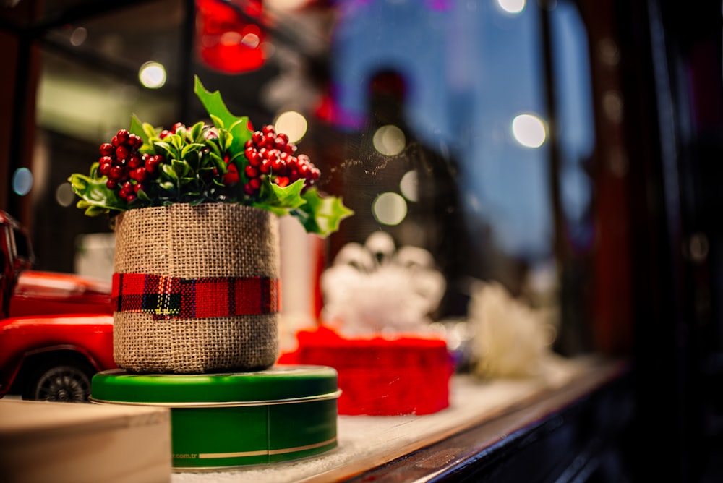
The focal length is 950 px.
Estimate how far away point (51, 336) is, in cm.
60.8
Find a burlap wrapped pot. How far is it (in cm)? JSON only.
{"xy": [196, 288], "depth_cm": 58.2}
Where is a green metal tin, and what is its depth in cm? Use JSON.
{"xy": [236, 413], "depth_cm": 56.0}
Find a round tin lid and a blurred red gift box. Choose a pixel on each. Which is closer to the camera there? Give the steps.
Round tin lid: at (216, 387), depth ≈ 55.7 cm
Blurred red gift box: at (380, 372), depth ≈ 79.0 cm
Depths: 55.7 < 79.0
Closer to the camera: round tin lid
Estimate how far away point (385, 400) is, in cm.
67.8
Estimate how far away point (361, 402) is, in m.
0.694
